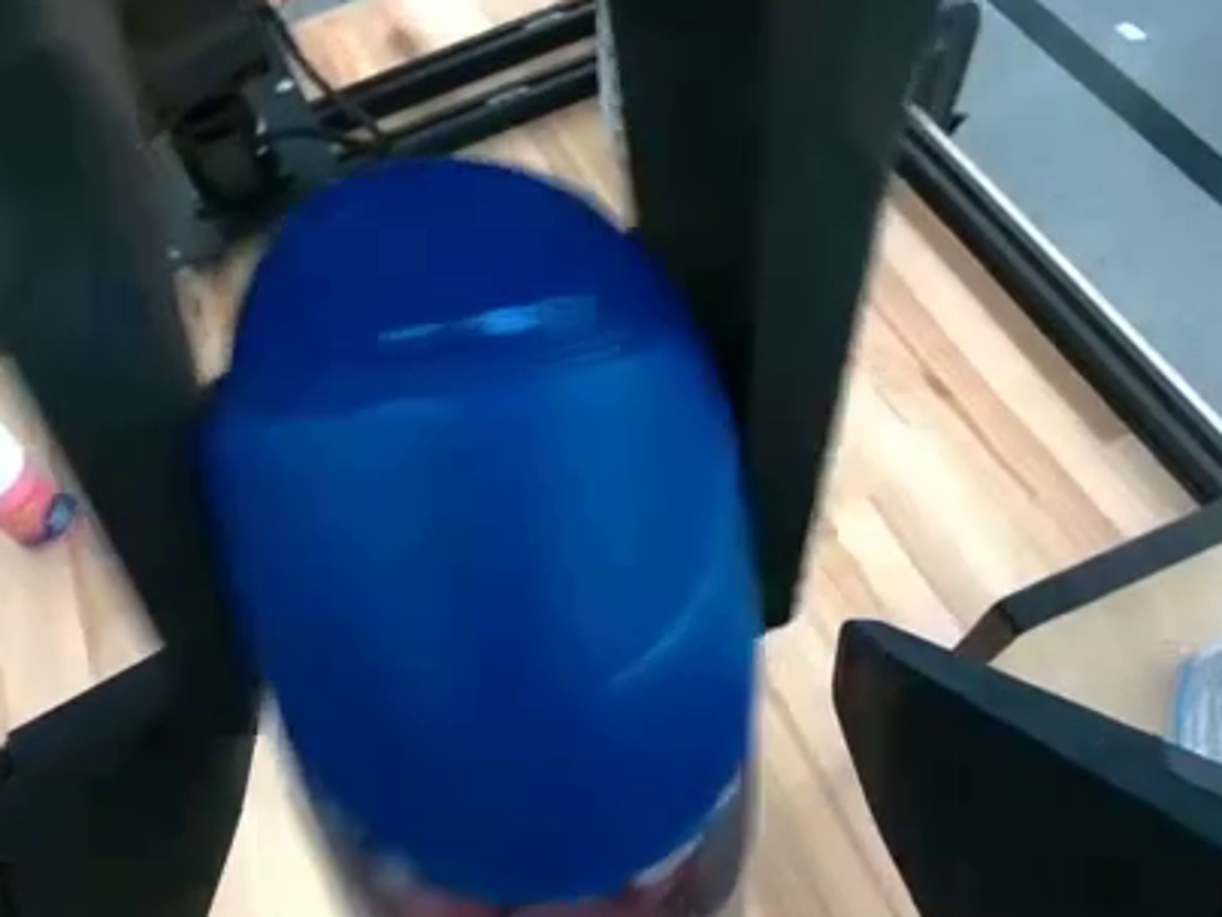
Question: Does the rounded blue bottle at (479,482) fit in 77 mm of space side to side? (yes/no)
Answer: yes

Question: So how long's the rounded blue bottle at (479,482)? Reply in plain English.
Answer: About 61 mm, I think.

Question: For this image, determine the depth of the rounded blue bottle at (479,482). Reply in plain English.
Answer: Maybe 64 mm.

